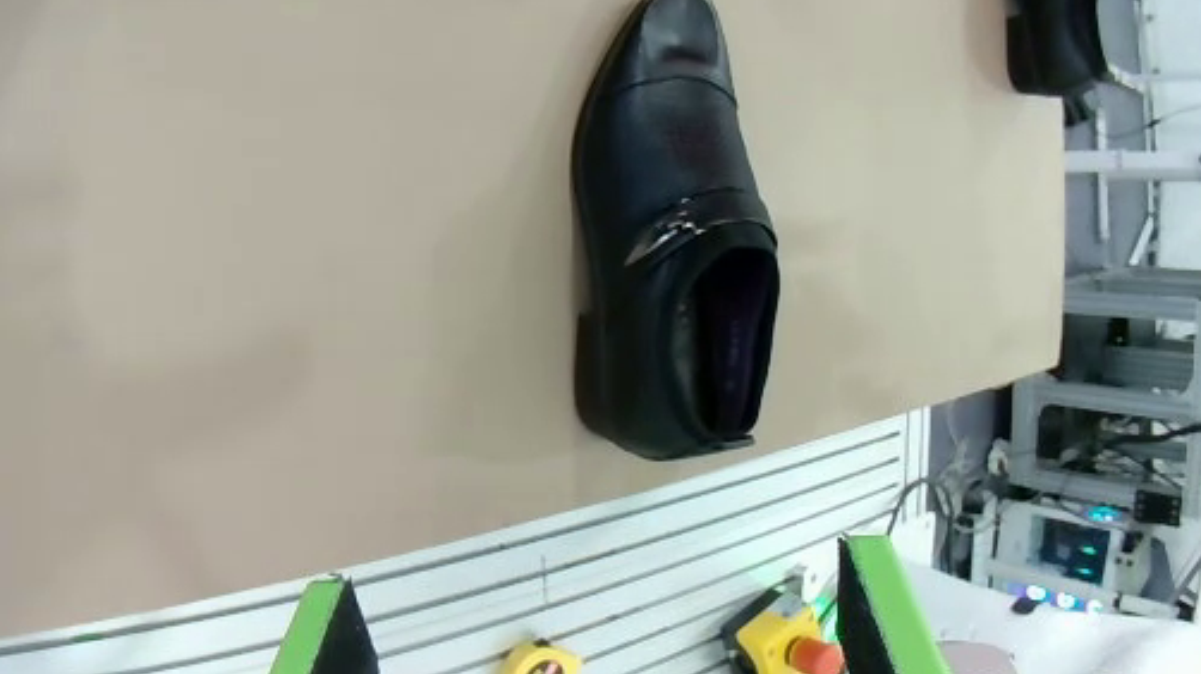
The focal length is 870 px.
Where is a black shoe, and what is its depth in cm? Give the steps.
Position in the image: (673, 338)
Edges: (580, 221), (769, 218)
Size in the image = sqrt((769 - 580)^2 + (221 - 218)^2) = 189 px
True size: about 10.1 cm
Depth = focal length * true size / size in the image = 870 * 10.1 / 189 = 46.5 cm
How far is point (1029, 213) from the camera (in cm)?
80.5
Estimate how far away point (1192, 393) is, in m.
1.97
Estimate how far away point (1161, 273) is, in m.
2.68
